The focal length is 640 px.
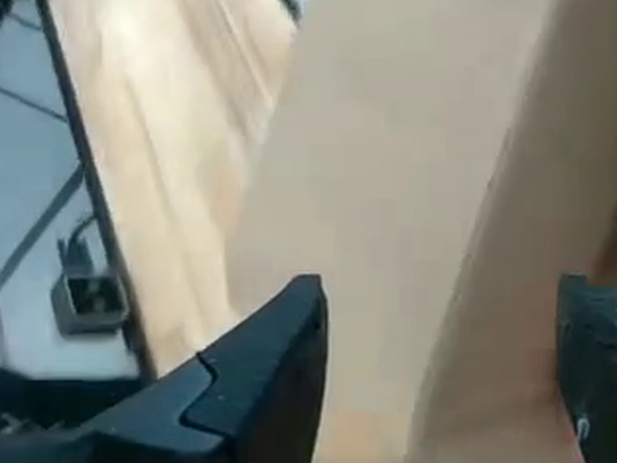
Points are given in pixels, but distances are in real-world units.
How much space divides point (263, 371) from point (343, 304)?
0.155 meters

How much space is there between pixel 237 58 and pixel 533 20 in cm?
32.2

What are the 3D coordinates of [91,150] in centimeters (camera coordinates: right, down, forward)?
(-19.5, -7.5, 61.1)

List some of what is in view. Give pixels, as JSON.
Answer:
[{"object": "box", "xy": [418, 140]}]

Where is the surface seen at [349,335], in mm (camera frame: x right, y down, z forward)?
(15, 36, 222)

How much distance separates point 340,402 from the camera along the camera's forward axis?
22.5cm

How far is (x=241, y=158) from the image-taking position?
0.465 metres

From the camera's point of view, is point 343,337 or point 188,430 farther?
point 343,337

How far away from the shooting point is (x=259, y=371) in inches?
2.81

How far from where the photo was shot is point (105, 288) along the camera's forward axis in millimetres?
526

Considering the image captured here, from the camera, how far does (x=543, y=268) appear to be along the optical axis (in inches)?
9.35

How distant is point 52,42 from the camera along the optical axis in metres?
0.690

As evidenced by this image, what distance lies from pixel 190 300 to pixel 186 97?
159mm

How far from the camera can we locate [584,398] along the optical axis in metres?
0.088

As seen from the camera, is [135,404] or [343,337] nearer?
[135,404]

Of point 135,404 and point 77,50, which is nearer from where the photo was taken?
point 135,404

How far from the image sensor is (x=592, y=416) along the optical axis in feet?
0.283

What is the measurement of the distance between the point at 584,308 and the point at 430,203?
4.84 inches
